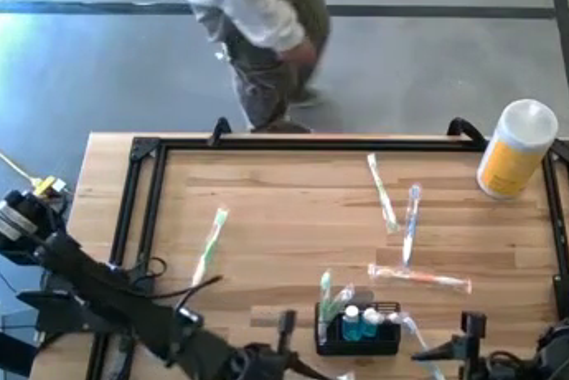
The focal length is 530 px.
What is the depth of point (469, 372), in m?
0.736
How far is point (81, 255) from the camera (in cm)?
67.0
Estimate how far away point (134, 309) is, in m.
0.701
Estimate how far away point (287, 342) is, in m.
0.743
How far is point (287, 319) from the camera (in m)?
0.725
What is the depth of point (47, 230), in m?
0.721
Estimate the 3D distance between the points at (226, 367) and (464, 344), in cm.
32.4
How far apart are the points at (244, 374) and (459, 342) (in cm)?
29.8
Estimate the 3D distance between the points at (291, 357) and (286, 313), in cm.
6.2
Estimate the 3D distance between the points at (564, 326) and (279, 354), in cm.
41.0
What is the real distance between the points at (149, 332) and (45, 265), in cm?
15.4
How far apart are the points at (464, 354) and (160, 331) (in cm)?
41.3
